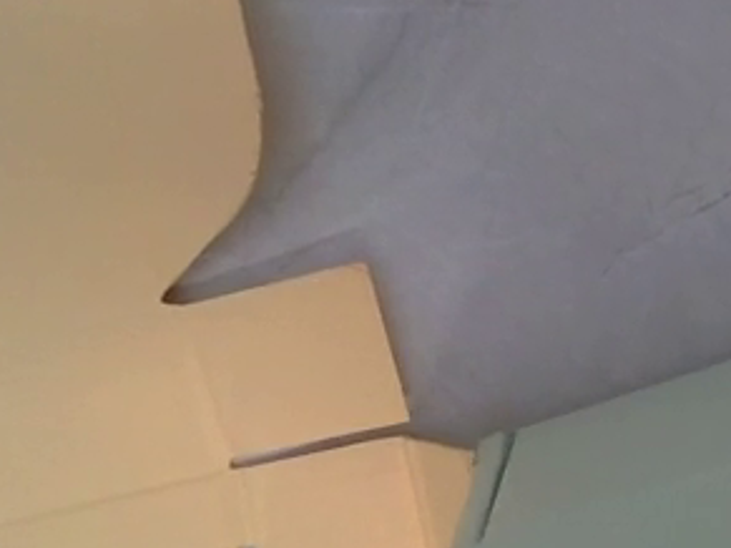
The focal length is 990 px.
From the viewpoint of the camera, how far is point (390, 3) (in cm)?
21.5

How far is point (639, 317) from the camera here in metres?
0.203

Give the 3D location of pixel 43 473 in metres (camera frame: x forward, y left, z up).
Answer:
(0.238, 0.073, -0.046)

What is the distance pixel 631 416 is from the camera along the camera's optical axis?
187 millimetres

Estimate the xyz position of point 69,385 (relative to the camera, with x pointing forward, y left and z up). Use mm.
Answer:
(236, 67, -26)

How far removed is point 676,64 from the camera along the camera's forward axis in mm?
200

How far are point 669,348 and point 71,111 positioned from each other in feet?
0.471

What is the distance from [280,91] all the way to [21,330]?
8.2 centimetres

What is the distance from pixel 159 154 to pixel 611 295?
0.345 ft

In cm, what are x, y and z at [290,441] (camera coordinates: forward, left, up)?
(22.2, 1.6, -3.7)

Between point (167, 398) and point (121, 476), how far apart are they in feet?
0.070

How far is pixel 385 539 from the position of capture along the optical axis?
0.217 metres

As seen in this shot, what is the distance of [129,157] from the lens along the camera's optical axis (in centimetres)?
23.0

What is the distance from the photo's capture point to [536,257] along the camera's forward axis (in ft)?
0.685

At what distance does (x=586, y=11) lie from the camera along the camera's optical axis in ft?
0.671

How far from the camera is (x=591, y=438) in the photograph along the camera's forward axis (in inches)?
7.08

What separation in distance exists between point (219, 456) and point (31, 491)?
1.86 inches

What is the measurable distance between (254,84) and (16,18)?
5.9 cm
